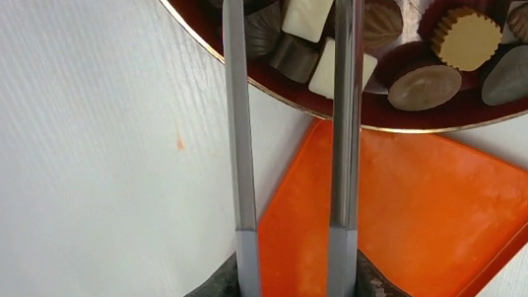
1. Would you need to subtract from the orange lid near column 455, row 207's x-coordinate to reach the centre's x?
Yes.
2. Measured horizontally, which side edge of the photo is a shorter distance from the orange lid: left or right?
Right.
